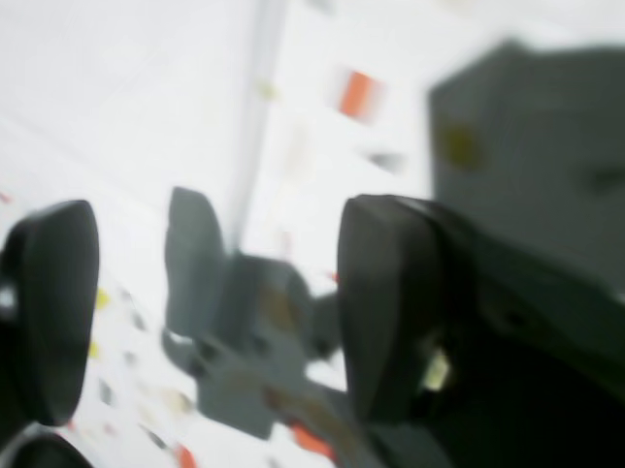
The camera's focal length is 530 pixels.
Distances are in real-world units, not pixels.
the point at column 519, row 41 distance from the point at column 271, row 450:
120 mm
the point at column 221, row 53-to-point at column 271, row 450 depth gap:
25 mm
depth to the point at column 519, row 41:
97 mm
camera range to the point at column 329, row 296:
127 mm
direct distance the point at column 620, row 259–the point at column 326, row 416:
75 mm
